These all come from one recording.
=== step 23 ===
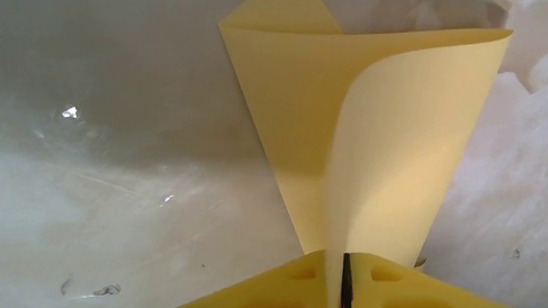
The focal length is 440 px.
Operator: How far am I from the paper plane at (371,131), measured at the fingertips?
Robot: 0.034 meters
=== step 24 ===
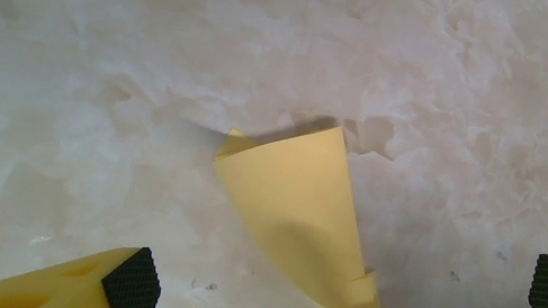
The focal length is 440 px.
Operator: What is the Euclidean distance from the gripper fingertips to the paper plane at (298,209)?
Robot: 0.162 meters
